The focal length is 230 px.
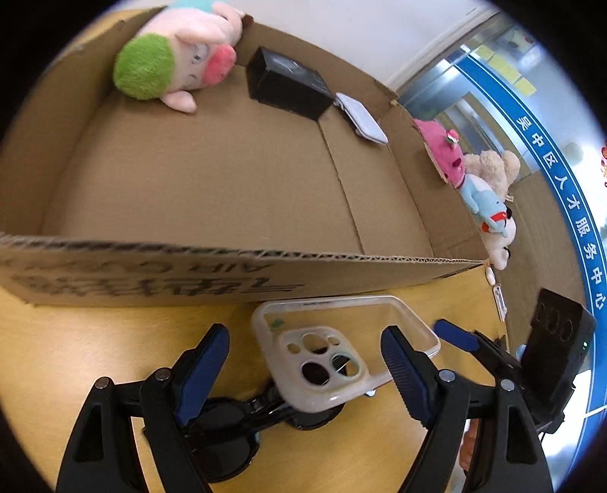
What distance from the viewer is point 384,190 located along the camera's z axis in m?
0.282

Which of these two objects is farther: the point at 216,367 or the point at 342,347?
the point at 342,347

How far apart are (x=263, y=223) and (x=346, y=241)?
7.8 cm

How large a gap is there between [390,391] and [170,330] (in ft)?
0.598

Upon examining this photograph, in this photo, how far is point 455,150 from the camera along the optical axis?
36.2 cm

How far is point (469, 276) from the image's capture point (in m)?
0.394

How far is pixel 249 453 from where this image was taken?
98mm

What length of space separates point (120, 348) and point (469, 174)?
0.692m

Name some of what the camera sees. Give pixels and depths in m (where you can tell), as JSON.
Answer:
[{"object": "cardboard box", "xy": [228, 281]}, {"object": "white power bank", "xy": [360, 118], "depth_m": 0.291}, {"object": "clear phone case", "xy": [342, 349]}, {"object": "plush pig", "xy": [178, 65]}, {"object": "sunglasses", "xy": [243, 421]}, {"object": "black box", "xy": [288, 87], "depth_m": 0.206}]

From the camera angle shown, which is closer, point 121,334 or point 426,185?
point 121,334

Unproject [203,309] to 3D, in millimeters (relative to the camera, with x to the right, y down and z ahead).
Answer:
(-58, 27, 124)

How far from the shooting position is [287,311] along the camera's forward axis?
15.0 cm

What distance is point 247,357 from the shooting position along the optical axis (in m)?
0.127

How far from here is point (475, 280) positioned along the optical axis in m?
0.411

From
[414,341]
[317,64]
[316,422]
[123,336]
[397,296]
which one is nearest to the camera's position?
[123,336]

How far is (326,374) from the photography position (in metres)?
0.104

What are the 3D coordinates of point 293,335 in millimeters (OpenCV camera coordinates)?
(-6, 39, 119)

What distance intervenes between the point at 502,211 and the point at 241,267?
595 mm
